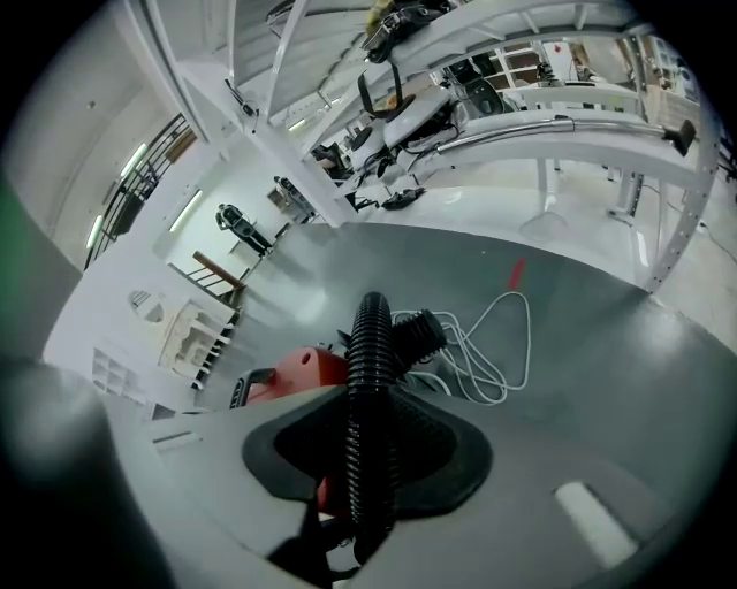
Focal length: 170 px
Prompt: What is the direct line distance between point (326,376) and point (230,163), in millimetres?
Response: 5454 millimetres

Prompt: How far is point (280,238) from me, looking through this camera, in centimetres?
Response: Maybe 383.4 centimetres.

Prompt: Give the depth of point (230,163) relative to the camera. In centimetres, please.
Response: It's about 289.4 centimetres away.

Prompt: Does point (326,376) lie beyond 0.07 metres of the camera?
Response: yes

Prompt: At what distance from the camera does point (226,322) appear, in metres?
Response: 2.080 metres or so.

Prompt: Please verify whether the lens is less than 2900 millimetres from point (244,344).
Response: yes

